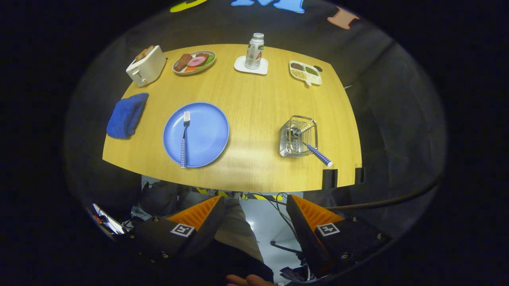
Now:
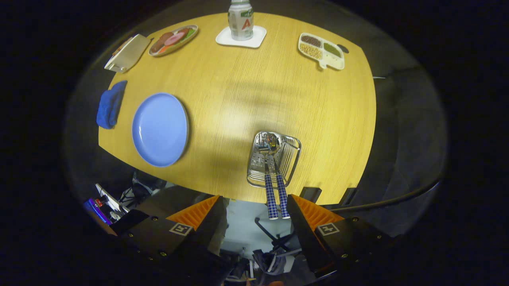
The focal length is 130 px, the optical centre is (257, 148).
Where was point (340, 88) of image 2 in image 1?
[323, 98]
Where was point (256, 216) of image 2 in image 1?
[271, 239]
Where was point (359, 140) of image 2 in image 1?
[348, 130]
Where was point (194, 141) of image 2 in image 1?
[231, 141]
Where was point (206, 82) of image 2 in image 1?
[235, 98]
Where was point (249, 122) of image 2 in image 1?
[273, 126]
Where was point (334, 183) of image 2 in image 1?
[344, 165]
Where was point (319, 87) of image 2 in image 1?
[310, 99]
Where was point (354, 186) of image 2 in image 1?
[360, 166]
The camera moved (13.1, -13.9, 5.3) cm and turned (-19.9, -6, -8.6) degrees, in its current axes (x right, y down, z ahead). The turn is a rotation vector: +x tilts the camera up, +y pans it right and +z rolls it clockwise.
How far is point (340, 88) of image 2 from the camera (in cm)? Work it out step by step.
Match in image 1: (323, 98)
Lens distortion: too large to triangulate
Depth: about 26.8 cm
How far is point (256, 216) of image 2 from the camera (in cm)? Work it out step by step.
Match in image 1: (271, 239)
Lens distortion: too large to triangulate
Depth: about 111.7 cm
